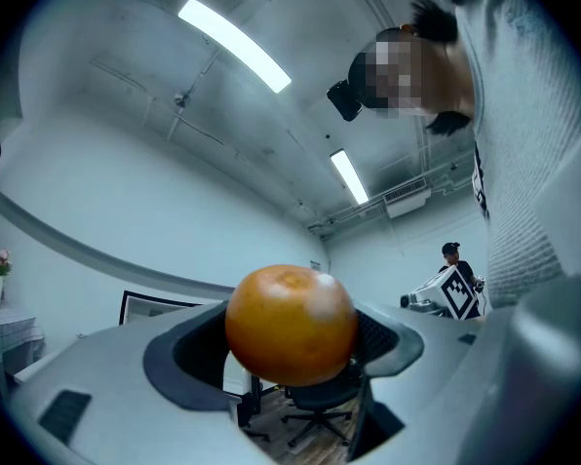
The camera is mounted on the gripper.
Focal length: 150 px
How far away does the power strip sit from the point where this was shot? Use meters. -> I can't spot any power strip.
